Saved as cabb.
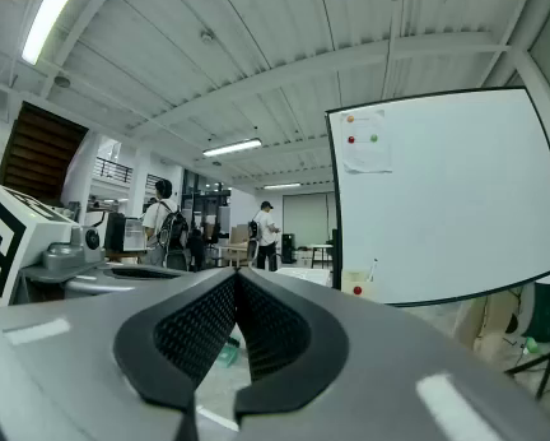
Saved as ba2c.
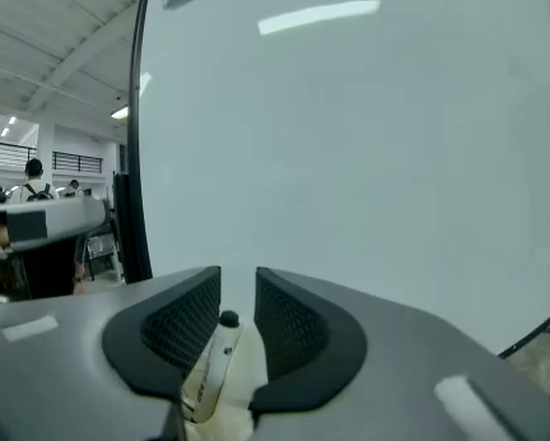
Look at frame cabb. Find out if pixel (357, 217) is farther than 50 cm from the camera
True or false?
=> True.
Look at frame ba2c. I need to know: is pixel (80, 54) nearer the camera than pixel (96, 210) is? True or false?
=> False.
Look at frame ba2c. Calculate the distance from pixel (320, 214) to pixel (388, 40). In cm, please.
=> 18.4 cm
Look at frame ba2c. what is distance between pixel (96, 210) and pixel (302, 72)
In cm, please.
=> 21.9 cm or so.
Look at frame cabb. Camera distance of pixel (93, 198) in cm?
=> About 246.7 cm.
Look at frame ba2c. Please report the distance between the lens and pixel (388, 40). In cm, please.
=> Somewhere near 12.5 cm.
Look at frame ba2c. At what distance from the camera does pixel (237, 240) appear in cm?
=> About 18.0 cm.
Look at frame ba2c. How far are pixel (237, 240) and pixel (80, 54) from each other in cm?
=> The distance is about 240.2 cm.
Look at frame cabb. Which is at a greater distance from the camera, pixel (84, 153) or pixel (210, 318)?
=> The more distant is pixel (84, 153).
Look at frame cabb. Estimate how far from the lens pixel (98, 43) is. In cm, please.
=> 83.7 cm, roughly.
